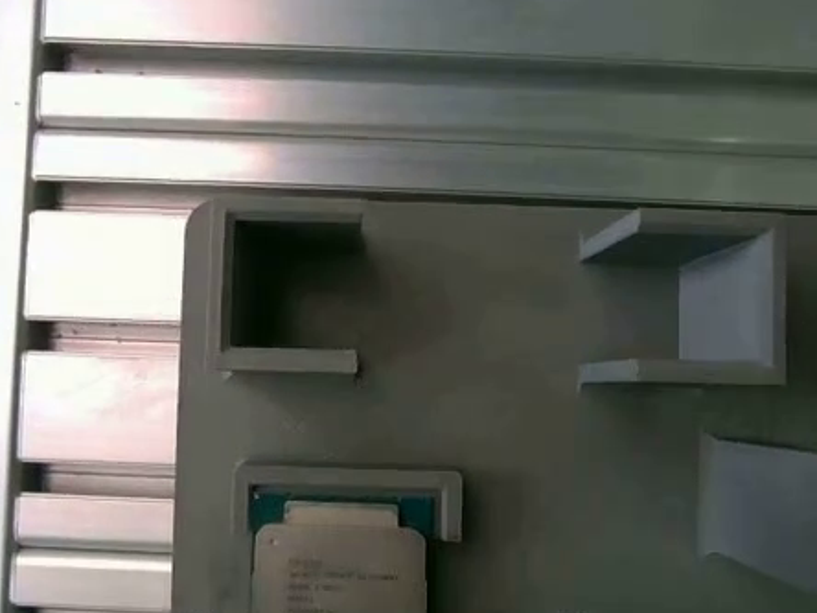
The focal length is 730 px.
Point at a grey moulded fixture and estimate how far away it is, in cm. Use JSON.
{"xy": [692, 284], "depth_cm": 19.1}
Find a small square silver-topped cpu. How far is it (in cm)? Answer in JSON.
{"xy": [341, 606], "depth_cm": 18.0}
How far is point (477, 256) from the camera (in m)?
0.199
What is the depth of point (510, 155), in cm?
20.6
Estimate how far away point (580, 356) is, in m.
0.197
